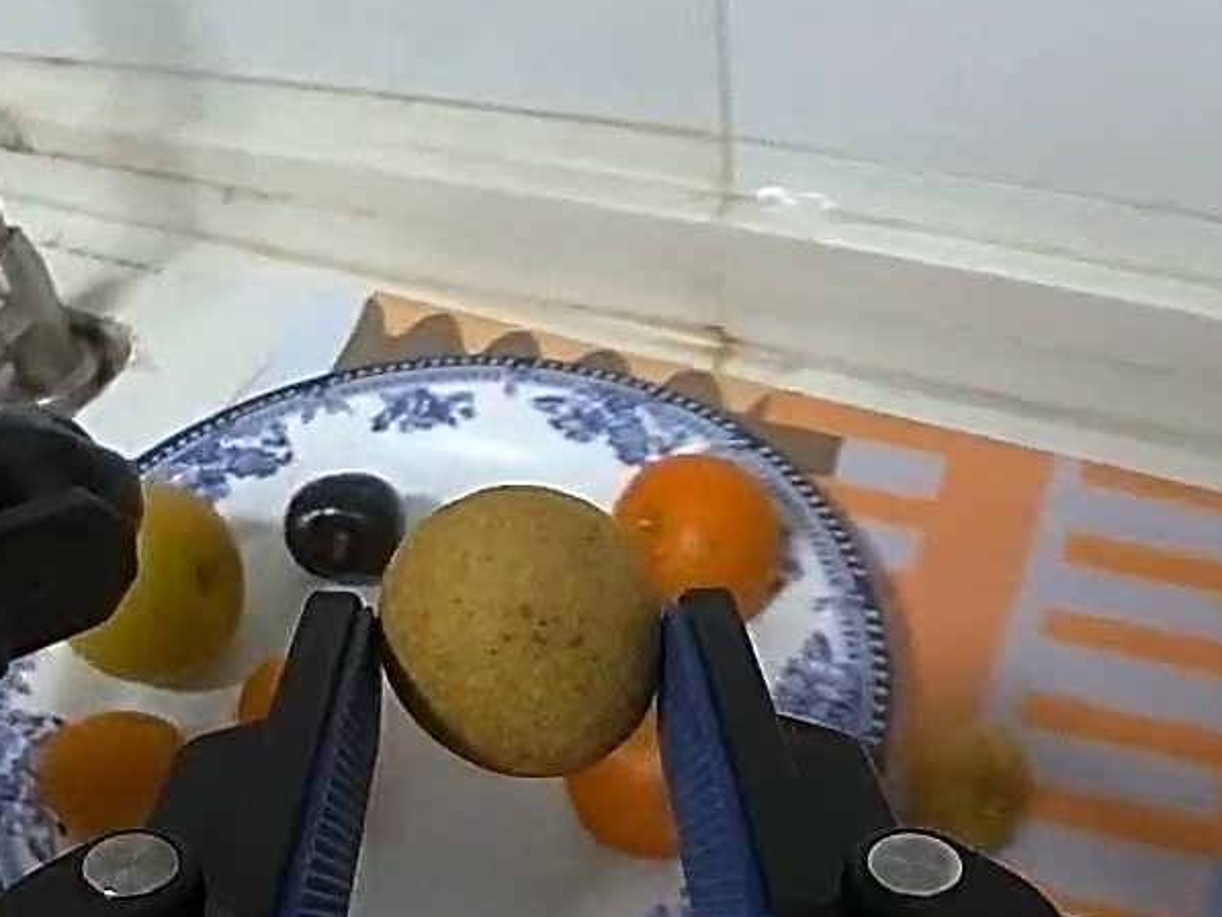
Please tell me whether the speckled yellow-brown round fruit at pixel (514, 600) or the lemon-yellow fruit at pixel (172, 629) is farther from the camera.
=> lemon-yellow fruit
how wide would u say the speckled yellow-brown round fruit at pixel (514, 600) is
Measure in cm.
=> 2.5
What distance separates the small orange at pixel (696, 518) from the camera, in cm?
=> 27.4
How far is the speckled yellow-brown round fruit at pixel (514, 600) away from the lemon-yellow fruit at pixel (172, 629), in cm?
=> 18.7
